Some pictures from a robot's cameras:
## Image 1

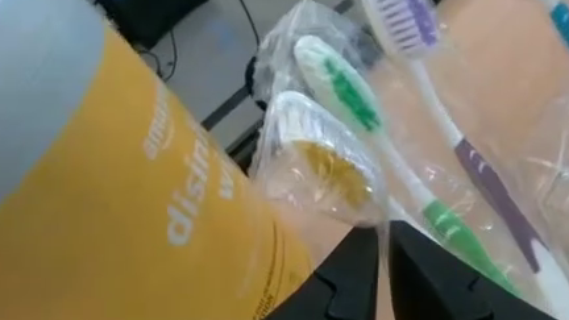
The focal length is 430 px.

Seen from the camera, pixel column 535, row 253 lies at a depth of 0.14 m.
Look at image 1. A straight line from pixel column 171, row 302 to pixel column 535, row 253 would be 0.13 m long.
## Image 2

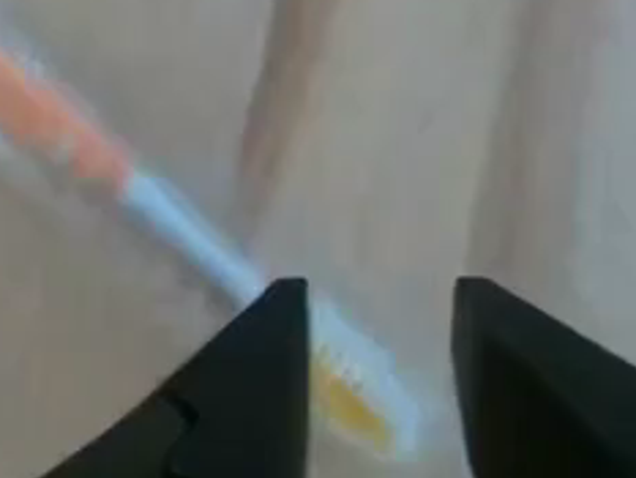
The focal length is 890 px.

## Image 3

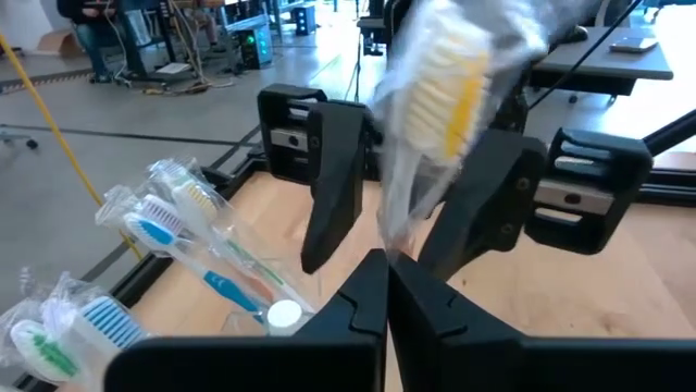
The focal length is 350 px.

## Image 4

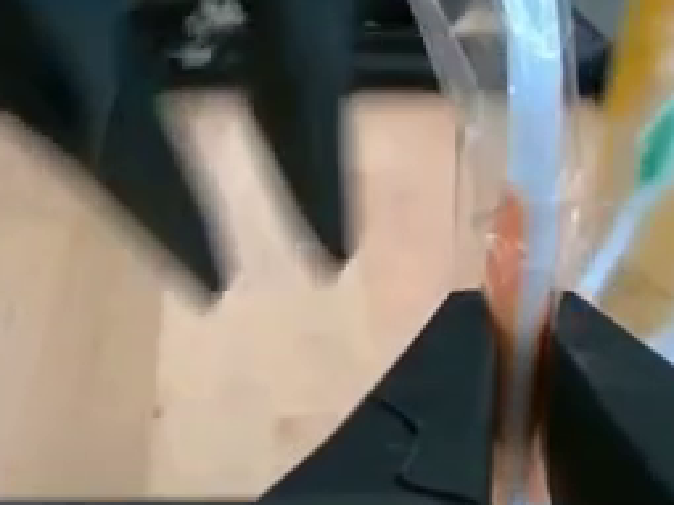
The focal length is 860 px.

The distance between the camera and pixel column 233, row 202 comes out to 0.47 m.
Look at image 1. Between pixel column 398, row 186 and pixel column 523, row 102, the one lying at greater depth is pixel column 523, row 102.
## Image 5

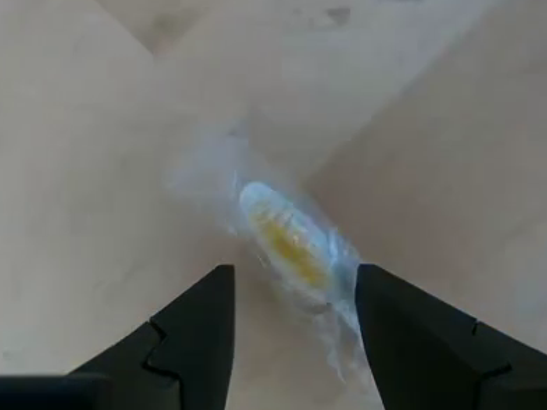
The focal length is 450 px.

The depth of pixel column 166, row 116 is 0.11 m.
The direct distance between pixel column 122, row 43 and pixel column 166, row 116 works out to 0.02 m.
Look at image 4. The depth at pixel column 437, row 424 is 0.07 m.
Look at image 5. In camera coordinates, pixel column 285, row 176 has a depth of 0.11 m.
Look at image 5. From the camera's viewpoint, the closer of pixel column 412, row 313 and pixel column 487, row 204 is pixel column 412, row 313.
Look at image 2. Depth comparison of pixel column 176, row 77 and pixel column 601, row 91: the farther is pixel column 601, row 91.
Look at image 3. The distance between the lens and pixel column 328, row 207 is 0.14 m.
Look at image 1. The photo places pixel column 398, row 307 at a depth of 0.09 m.
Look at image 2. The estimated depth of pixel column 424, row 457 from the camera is 0.17 m.
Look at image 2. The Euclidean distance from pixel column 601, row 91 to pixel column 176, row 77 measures 0.09 m.
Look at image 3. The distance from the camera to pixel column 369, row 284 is 0.08 m.
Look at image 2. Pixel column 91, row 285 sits 0.15 m from the camera.
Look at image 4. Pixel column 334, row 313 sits 0.40 m from the camera.
